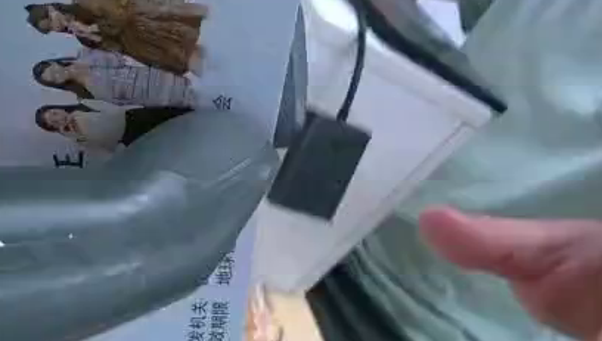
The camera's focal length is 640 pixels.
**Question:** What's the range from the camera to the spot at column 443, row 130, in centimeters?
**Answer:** 50.3 centimeters or so.

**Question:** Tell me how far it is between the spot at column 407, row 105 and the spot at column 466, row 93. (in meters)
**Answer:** My estimate is 0.050 meters.

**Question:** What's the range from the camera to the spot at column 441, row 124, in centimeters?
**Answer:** 49.9 centimeters or so.

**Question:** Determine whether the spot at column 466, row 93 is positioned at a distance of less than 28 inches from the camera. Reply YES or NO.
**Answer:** YES.

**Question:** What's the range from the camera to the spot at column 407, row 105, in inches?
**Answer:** I'd estimate 18.7 inches.

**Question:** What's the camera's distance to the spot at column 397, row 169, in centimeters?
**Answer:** The depth is 51.8 centimeters.

